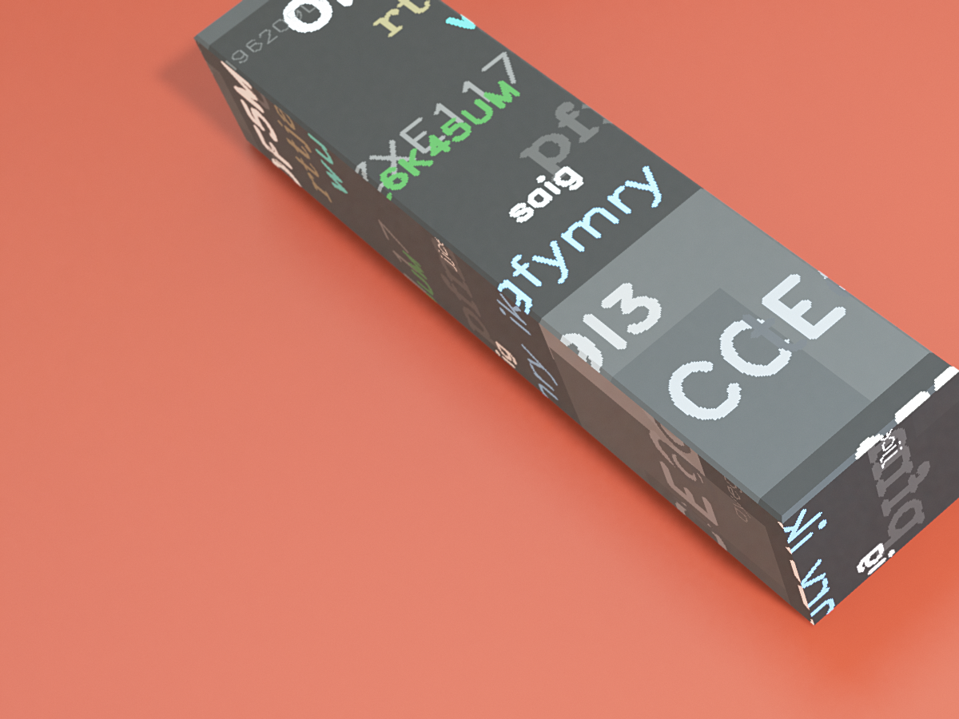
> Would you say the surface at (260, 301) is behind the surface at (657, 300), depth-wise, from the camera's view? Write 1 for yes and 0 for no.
1
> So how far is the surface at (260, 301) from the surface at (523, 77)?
approx. 78 millimeters
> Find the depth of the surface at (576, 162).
approx. 454 millimeters
